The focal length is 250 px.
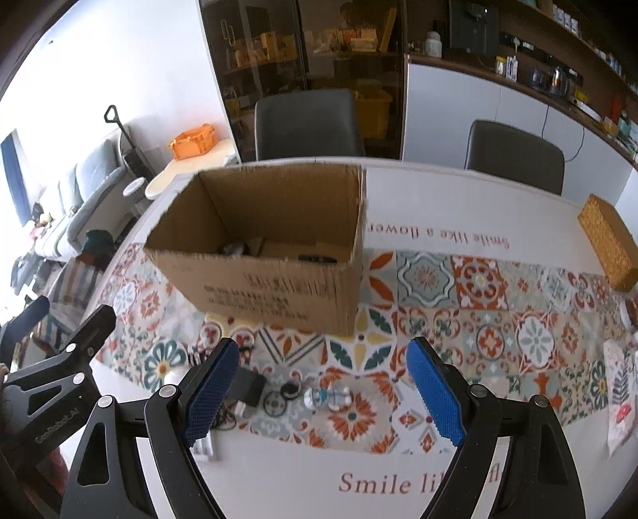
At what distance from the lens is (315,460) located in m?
0.215

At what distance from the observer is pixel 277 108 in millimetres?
731

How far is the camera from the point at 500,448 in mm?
183

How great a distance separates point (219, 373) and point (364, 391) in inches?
8.46

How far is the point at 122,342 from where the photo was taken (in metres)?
0.316

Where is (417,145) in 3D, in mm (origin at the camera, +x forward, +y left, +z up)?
(873, -398, 541)

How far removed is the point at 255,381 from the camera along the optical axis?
252mm

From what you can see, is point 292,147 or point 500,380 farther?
point 292,147

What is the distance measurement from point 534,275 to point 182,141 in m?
1.745

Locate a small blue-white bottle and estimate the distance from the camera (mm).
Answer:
(329, 396), 240 mm

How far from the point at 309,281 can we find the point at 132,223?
225.6 cm

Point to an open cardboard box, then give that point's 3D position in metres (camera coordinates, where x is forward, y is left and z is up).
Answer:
[274,280], at (0.205, 0.040, -0.004)

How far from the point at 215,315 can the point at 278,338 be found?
10.6 centimetres

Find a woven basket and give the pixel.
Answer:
(608, 241)

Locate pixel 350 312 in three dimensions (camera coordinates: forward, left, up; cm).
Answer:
(24.7, -2.8, -3.8)

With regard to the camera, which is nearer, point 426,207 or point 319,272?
point 319,272

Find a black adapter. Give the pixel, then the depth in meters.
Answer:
[248,386], 0.247 meters

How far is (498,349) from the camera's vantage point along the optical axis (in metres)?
0.260

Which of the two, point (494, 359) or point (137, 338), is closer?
point (494, 359)

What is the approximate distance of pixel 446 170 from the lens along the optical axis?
50.8 centimetres

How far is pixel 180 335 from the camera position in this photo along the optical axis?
320 millimetres
